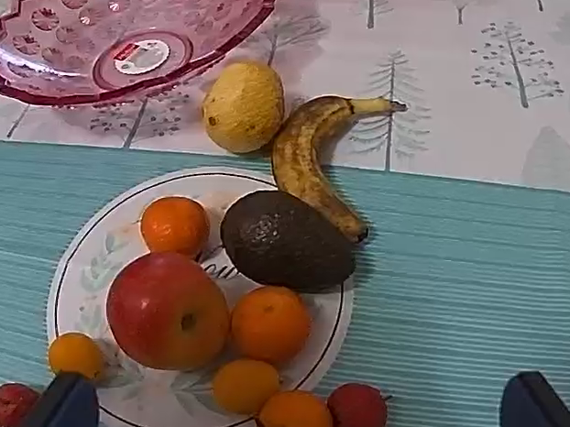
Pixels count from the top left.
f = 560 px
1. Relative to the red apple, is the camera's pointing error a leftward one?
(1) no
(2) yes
(1)
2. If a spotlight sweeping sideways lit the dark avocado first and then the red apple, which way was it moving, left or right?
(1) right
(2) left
(2)
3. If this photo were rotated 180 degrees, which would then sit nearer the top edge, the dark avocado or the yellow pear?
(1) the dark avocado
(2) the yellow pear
(1)
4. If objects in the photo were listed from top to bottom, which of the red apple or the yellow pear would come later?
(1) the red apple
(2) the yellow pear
(1)
